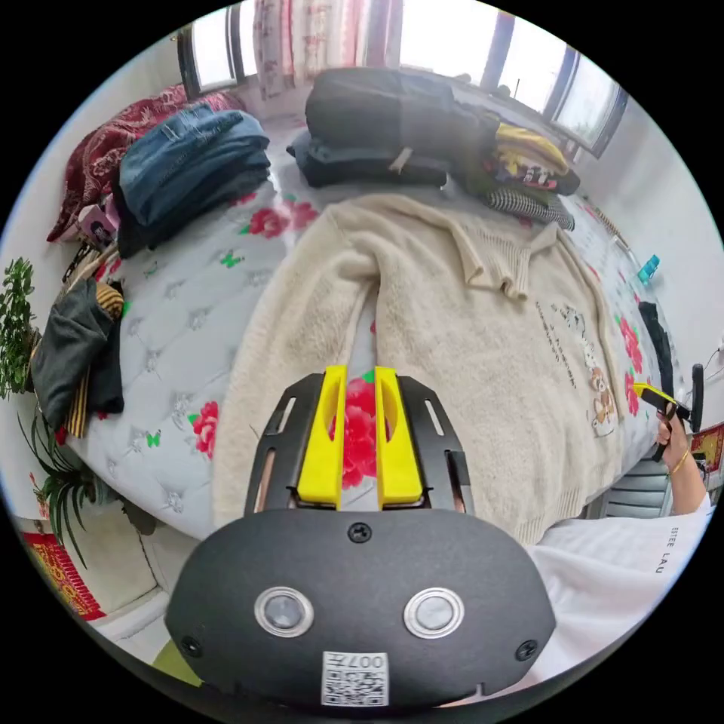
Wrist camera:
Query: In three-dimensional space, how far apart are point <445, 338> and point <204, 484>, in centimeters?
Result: ~46.9 cm
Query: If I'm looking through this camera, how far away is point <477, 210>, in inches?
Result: Somewhere near 19.6 in.
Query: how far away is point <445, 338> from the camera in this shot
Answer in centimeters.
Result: Looks like 32.7 cm.
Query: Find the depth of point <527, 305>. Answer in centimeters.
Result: Close to 36.3 cm.
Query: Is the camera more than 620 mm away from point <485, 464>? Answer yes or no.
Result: no
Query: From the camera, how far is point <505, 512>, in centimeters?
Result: Estimated at 24.5 cm.
